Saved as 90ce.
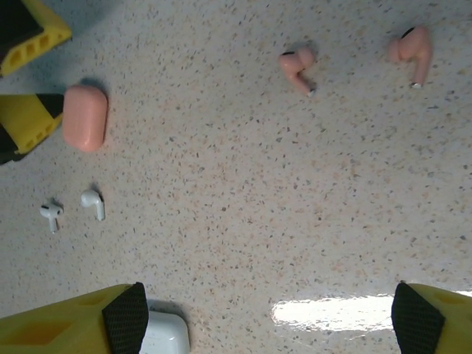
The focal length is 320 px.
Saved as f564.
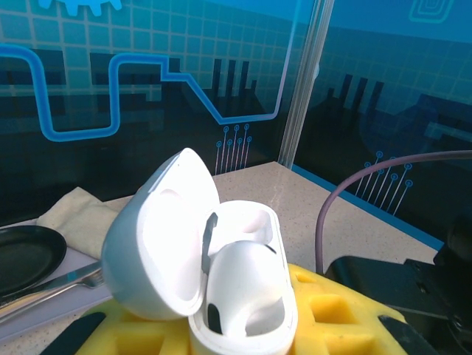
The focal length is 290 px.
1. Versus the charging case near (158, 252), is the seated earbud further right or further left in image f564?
right
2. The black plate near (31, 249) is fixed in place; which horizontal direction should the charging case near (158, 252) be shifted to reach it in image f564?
left
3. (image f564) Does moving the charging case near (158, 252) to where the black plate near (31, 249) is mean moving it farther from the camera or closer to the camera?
farther
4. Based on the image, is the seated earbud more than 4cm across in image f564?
No.
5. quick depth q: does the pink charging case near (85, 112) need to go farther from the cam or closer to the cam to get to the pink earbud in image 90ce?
closer
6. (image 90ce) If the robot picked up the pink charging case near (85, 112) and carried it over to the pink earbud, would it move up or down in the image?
up
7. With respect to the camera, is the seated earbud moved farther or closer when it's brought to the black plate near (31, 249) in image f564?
farther
